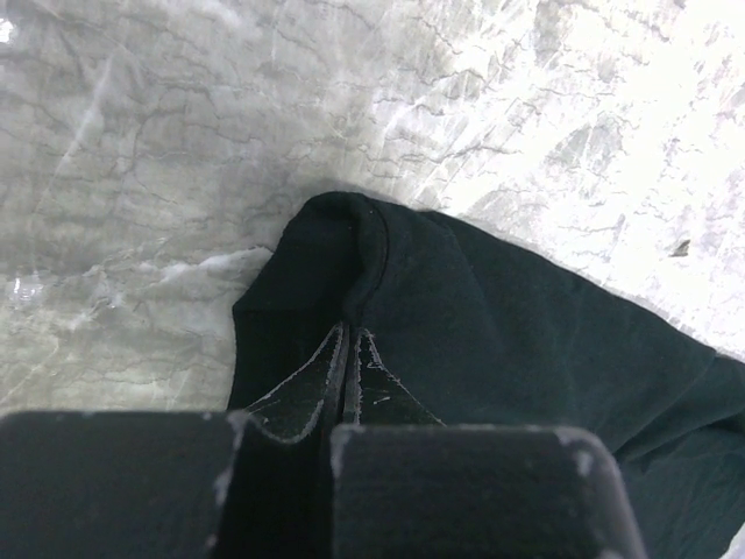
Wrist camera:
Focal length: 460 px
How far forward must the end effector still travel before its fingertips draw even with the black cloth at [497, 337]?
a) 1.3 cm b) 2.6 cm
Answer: b
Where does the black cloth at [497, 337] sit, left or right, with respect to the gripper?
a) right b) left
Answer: a
